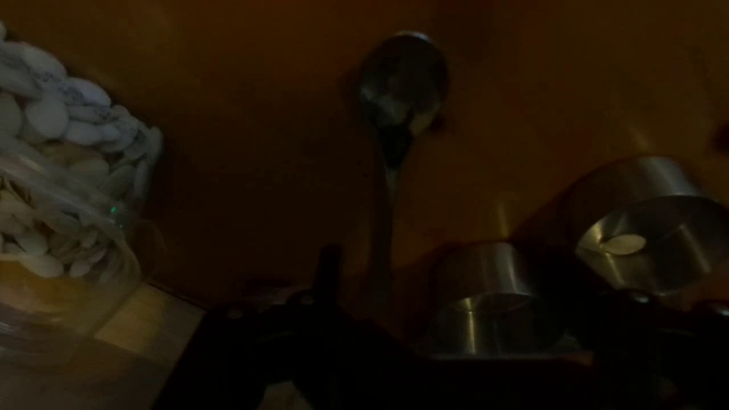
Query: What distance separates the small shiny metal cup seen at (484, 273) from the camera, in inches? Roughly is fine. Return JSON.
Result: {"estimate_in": 8}
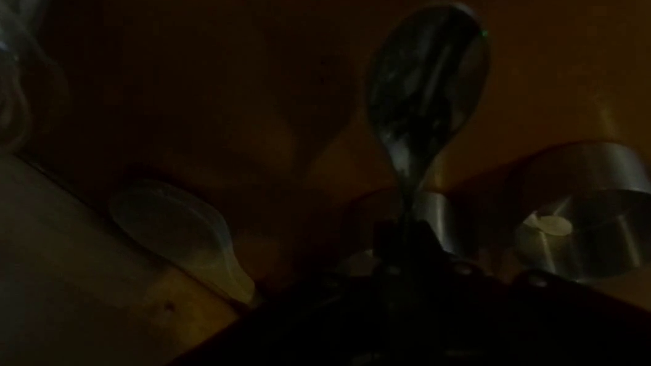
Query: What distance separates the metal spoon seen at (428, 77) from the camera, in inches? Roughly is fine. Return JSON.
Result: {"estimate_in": 5}
